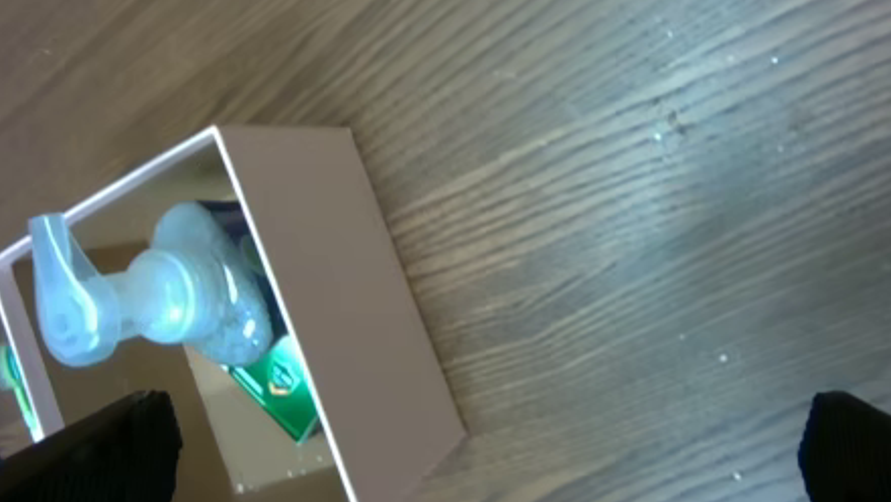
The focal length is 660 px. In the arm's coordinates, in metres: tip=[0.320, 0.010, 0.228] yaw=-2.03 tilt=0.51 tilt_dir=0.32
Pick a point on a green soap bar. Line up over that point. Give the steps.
Green soap bar: pixel (272, 377)
Where the gripper would land: (664, 230)
Offset right in the picture ≈ -0.212 m
Offset up in the picture ≈ -0.094 m
Picture right, in the arm's axes = (cos(yaw), sin(yaw)) = (cos(-2.03), sin(-2.03)) = (-0.443, -0.896)
Picture up, in the arm's axes = (-sin(yaw), cos(yaw)) = (0.896, -0.443)
Move = offset right * picture right + offset up * picture up = -0.212 * (-0.443, -0.896) + (-0.094) * (0.896, -0.443) = (0.010, 0.232) m
Target = tip + move = (0.320, 0.010) + (0.010, 0.232) = (0.330, 0.242) m
Length of the move = sqrt(0.010^2 + 0.232^2) = 0.232 m
Lined up before the move (within 0.02 m)? 0.232 >= 0.02, so no
